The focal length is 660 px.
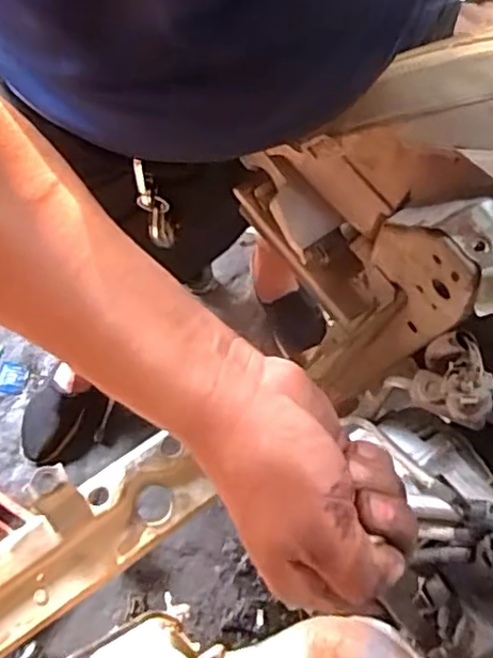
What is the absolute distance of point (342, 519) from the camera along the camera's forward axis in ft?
0.977

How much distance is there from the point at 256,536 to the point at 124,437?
3.473 ft

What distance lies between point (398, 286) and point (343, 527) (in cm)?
19.8

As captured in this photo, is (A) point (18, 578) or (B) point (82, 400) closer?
(A) point (18, 578)

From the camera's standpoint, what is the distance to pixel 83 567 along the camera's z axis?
2.572ft

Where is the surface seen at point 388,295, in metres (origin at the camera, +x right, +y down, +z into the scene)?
(0.100, -0.025, 0.468)

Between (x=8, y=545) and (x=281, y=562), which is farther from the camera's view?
(x=8, y=545)

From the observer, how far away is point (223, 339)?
0.330 meters

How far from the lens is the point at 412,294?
431 mm

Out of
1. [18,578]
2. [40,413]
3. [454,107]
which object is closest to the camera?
[454,107]

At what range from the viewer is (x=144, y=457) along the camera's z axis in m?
0.803

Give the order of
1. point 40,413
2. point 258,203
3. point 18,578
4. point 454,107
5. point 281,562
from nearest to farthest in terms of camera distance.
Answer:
point 281,562, point 454,107, point 258,203, point 18,578, point 40,413

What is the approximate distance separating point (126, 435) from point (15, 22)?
1.048 m

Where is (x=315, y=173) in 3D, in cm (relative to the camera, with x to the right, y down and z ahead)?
(5.2, -11.8, 49.1)

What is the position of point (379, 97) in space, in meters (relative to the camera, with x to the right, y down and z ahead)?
(0.089, -0.155, 0.429)

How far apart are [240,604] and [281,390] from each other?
3.356 feet

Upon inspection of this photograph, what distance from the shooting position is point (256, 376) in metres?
0.325

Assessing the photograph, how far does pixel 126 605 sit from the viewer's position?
1231 millimetres

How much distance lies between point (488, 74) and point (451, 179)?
6.9 cm

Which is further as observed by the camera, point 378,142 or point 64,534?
point 64,534

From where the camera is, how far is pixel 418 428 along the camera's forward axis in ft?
1.722

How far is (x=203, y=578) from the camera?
4.122 feet

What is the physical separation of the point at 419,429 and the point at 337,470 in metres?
0.239
